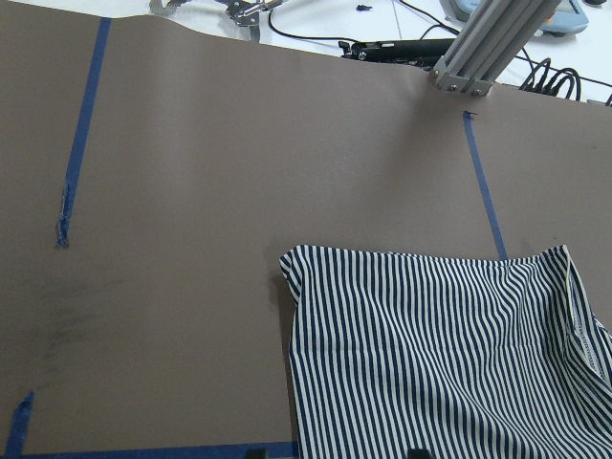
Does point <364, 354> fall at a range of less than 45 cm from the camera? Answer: yes
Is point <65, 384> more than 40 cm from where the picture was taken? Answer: no
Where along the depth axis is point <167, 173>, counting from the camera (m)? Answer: About 0.389 m.
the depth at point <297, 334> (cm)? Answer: It's roughly 35.2 cm from the lens.
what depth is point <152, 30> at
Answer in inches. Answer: 18.0 in from the camera.
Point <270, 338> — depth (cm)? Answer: It's roughly 34.8 cm from the lens.
